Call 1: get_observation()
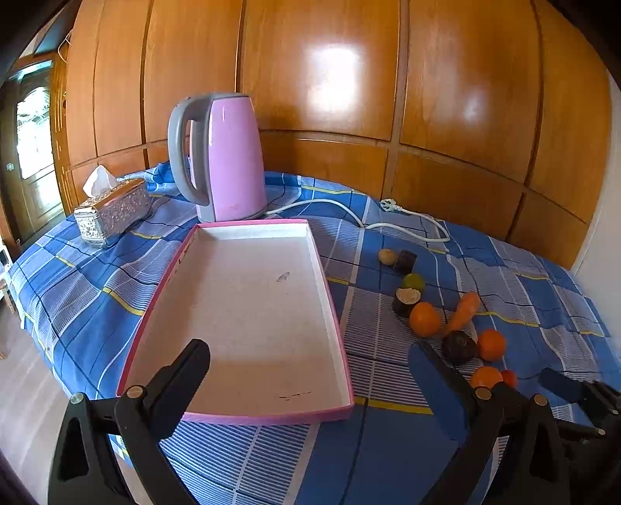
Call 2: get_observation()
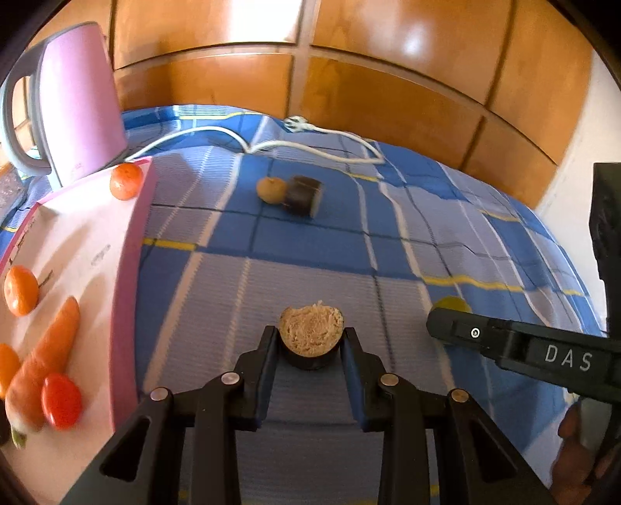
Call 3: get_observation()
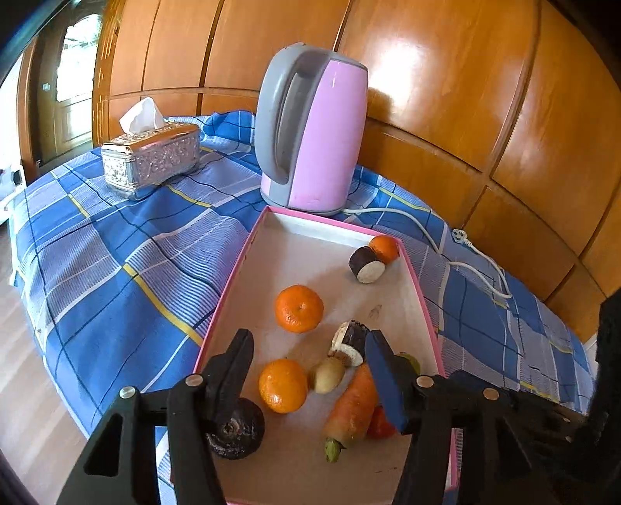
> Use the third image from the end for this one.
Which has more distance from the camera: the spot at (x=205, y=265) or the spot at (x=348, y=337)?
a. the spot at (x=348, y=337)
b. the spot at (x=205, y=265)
b. the spot at (x=205, y=265)
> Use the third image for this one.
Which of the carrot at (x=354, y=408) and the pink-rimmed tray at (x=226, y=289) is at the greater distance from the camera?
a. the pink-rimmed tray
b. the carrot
a. the pink-rimmed tray
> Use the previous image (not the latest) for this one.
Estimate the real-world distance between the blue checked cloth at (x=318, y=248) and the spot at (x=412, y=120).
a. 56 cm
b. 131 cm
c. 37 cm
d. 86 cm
c. 37 cm
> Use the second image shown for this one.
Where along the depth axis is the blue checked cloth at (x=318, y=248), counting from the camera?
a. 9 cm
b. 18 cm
b. 18 cm
